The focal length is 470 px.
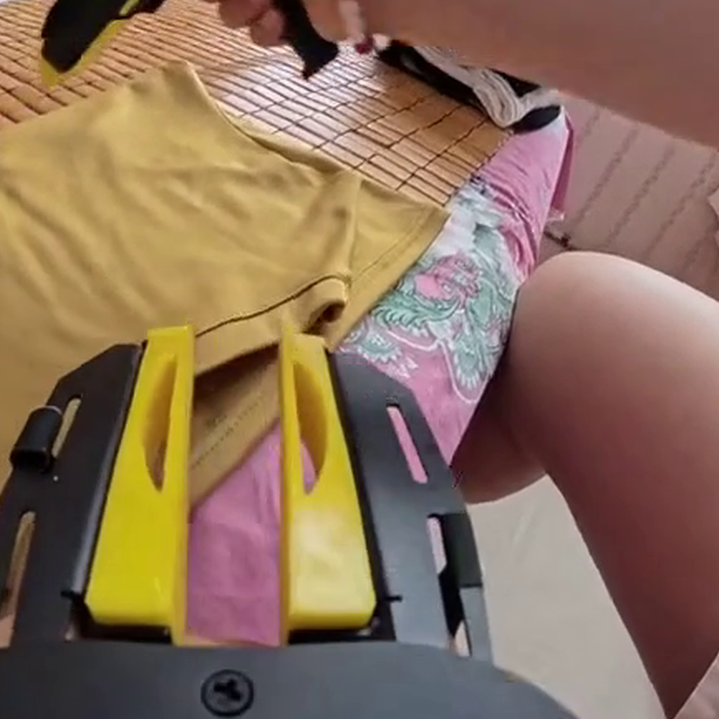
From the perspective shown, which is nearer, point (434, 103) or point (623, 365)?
point (623, 365)

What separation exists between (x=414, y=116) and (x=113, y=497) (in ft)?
1.87

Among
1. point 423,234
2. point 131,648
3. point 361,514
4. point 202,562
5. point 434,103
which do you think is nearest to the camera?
point 131,648

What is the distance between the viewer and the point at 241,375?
221mm

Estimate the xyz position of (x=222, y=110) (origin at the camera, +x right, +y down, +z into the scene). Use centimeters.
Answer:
(-11.3, -22.2, 36.5)

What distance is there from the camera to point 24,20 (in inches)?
18.03

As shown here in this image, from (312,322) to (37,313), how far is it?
0.483 feet

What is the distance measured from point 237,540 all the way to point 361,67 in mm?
660

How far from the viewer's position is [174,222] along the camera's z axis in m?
0.27

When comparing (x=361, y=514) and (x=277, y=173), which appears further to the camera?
(x=277, y=173)

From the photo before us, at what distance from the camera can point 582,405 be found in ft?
1.01

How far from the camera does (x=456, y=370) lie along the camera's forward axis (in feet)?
0.99

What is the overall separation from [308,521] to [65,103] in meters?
0.45

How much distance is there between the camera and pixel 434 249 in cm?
35.7

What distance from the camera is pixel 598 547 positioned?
0.30 meters

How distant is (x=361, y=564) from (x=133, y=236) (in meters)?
0.25

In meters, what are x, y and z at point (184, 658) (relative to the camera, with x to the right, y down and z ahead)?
(-0.019, 0.038, 0.049)

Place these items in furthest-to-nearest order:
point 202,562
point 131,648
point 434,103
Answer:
point 434,103, point 202,562, point 131,648

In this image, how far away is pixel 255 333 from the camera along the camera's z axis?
0.23 metres

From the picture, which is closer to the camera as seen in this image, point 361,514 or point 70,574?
point 70,574

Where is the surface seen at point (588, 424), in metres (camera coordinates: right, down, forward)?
(0.156, 0.044, 0.301)

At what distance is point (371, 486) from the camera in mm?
84
